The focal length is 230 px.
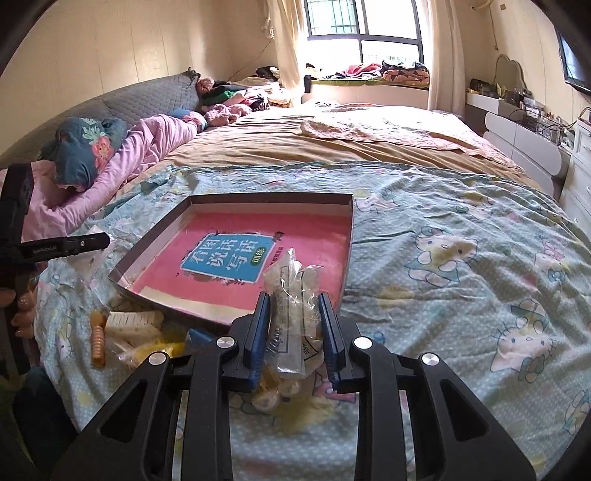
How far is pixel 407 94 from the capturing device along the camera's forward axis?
194.1 centimetres

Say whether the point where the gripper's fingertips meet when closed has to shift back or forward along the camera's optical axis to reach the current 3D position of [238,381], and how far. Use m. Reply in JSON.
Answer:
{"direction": "back", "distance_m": 0.068}

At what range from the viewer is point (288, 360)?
0.098 meters

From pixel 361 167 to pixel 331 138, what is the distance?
27.4 centimetres

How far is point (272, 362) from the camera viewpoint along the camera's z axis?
10.1 cm

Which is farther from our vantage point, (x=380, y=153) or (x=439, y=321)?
(x=380, y=153)

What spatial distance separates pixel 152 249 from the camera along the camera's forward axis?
31.9cm

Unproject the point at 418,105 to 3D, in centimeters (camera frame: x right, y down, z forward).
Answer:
(143.6, -158.3, 195.6)

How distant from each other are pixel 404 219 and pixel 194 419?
1.084ft

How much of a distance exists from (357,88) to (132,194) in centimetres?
261.2

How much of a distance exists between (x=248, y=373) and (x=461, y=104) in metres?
2.906

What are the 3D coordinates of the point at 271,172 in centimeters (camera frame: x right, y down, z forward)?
(-5.3, -17.3, 53.2)

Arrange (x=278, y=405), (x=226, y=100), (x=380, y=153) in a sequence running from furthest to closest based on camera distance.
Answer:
(x=226, y=100) > (x=380, y=153) > (x=278, y=405)

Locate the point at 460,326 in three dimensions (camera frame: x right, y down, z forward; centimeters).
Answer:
(16.3, 8.0, 16.6)

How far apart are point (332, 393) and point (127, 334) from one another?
210 mm

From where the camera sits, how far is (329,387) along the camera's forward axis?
0.156 m

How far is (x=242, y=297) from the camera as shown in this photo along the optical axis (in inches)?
9.48

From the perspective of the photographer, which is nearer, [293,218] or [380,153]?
[293,218]

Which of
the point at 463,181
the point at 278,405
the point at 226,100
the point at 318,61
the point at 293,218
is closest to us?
the point at 278,405

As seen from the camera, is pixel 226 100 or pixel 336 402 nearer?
pixel 336 402

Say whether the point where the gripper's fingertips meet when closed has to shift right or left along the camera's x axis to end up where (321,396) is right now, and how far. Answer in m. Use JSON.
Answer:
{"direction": "right", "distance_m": 0.022}

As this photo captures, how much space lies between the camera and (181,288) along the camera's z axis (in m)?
0.261

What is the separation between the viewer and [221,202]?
38.6cm

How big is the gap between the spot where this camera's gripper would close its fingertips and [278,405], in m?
0.096

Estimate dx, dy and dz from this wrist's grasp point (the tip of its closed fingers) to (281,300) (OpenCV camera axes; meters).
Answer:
(-0.007, -0.007, -0.014)

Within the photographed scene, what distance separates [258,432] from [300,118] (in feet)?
4.246

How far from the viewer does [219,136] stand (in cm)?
105.8
